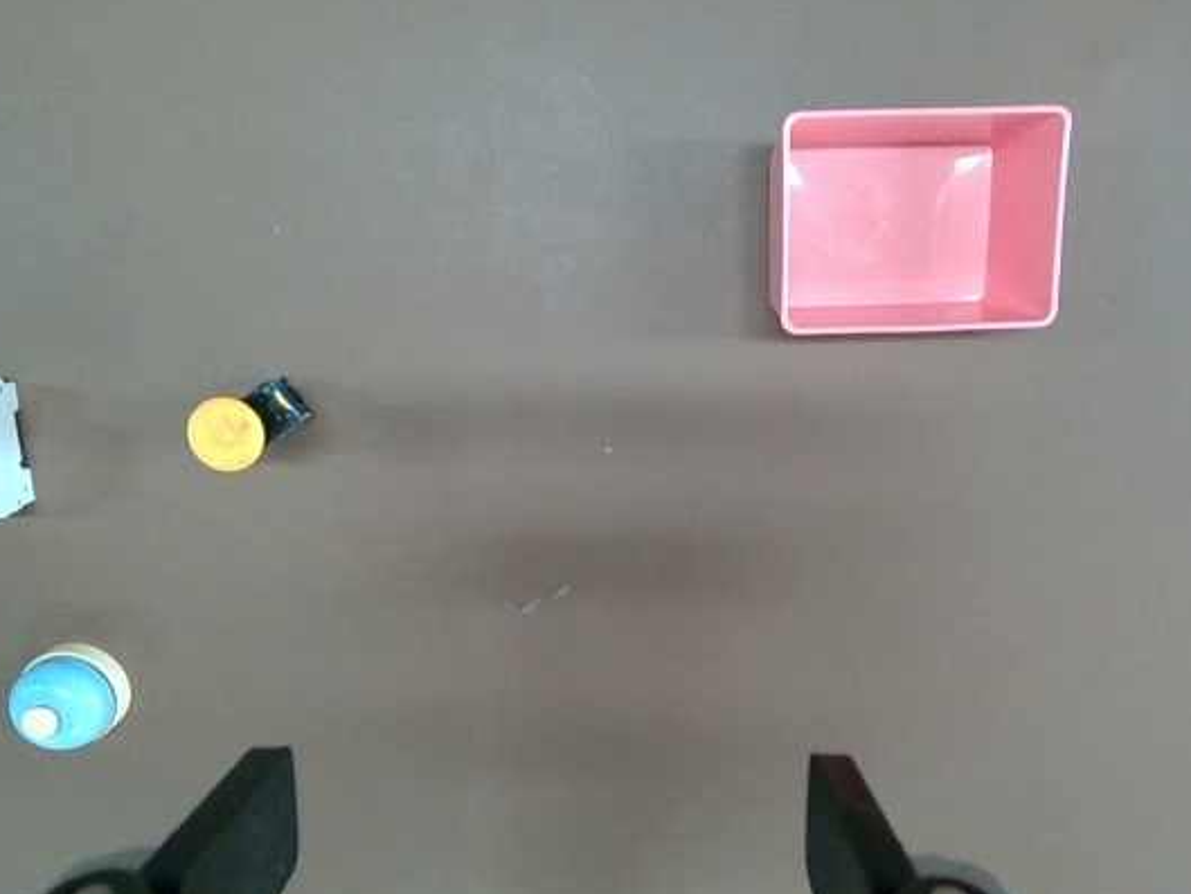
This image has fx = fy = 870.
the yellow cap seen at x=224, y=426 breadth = 0.039 metres
